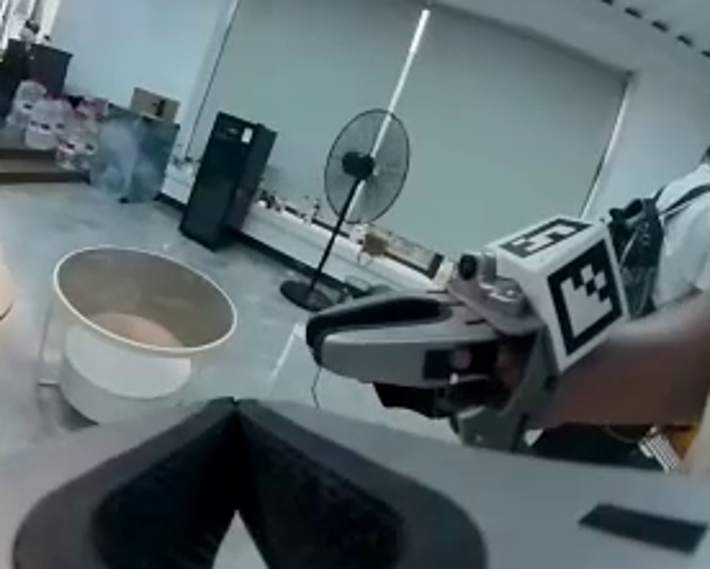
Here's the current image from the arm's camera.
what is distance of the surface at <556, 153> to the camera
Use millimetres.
3276 mm.
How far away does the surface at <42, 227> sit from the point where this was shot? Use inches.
79 in.
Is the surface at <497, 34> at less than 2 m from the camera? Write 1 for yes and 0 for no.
0
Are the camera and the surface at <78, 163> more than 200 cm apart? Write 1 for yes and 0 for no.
1
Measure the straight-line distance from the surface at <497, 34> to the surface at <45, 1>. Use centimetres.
582 cm.
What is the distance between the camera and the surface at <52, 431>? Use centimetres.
102 cm.
